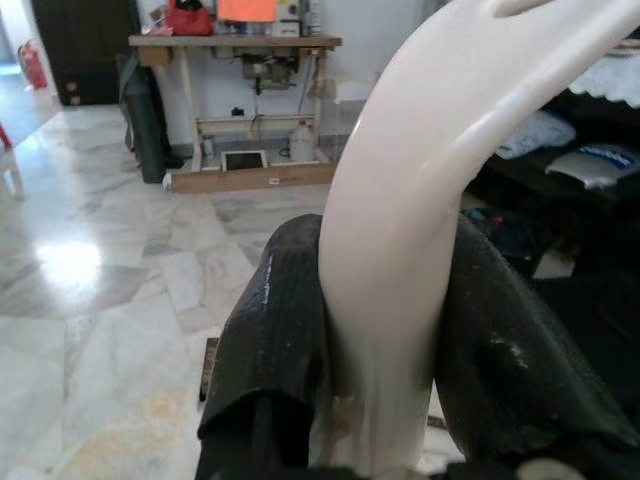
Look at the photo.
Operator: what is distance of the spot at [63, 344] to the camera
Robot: 1.13 m
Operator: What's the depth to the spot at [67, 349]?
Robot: 1.11 m
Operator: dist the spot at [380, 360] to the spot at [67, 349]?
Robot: 1.29 m
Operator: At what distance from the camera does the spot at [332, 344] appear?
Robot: 0.07 m
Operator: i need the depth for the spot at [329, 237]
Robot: 0.06 m
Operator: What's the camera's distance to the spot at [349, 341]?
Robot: 0.07 m
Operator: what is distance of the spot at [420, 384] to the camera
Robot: 0.07 m
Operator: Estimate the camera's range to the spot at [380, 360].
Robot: 0.07 m
